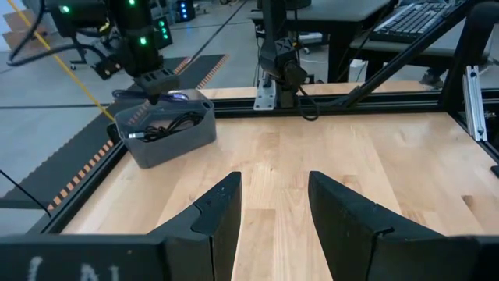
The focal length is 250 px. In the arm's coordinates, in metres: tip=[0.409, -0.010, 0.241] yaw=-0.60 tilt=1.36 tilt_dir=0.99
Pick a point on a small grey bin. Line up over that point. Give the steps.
Small grey bin: pixel (151, 153)
Spot straight below the gripper: below the picture
Error right in the picture ≈ -0.230 m
Error up in the picture ≈ 0.330 m
Picture right, in the arm's axes = (cos(yaw), sin(yaw)) = (cos(-0.60), sin(-0.60)) = (0.825, -0.565)
Picture up, in the arm's axes = (-sin(yaw), cos(yaw)) = (0.565, 0.825)
Move = error right × picture right + error up × picture up = -0.230 × (0.825, -0.565) + 0.330 × (0.565, 0.825) = (-0.003, 0.402) m
New position = tip + move = (0.409, -0.010) + (-0.003, 0.402) = (0.406, 0.392) m
Distance to move = √((-0.003)² + 0.402²) = 0.402 m
Already lined up (within 0.02 m)? 0.402 ≥ 0.02, so no
